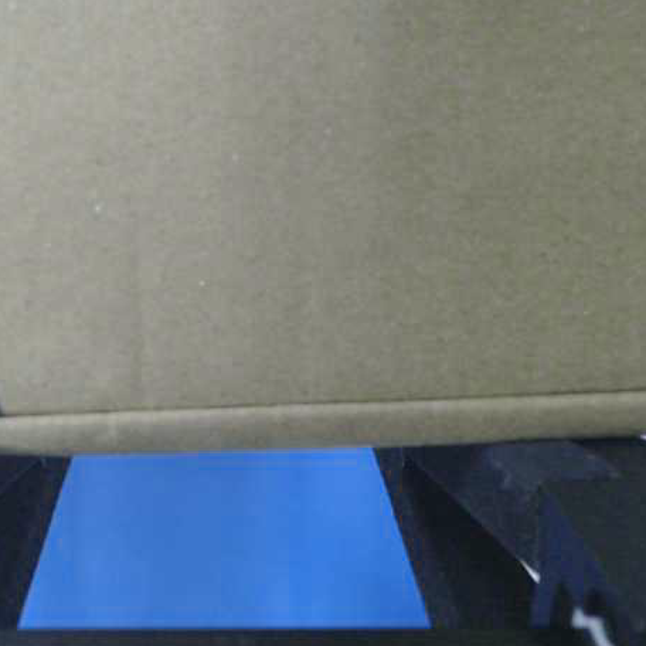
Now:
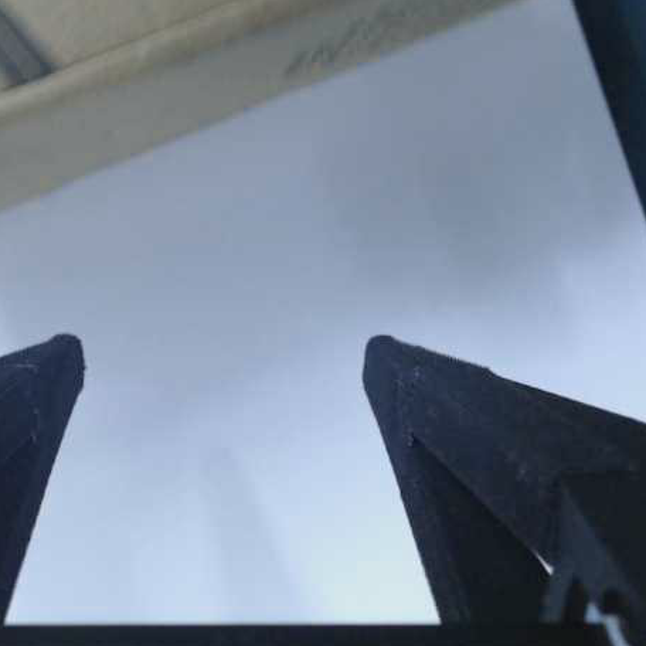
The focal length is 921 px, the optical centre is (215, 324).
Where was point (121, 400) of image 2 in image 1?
out of view
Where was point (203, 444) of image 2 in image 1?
out of view
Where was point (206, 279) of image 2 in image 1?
out of view
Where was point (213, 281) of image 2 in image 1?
out of view
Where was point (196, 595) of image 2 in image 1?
out of view
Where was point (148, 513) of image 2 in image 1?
out of view
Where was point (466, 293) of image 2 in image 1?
out of view
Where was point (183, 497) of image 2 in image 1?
out of view
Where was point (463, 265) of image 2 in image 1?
out of view
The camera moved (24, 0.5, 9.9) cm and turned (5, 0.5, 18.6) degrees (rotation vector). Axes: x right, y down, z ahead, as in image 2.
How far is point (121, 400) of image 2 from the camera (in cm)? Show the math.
In image 1: out of view, so can't triangulate
Depth ≈ 25.4 cm
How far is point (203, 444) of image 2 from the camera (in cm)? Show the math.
In image 1: out of view, so can't triangulate
Depth ≈ 25.6 cm
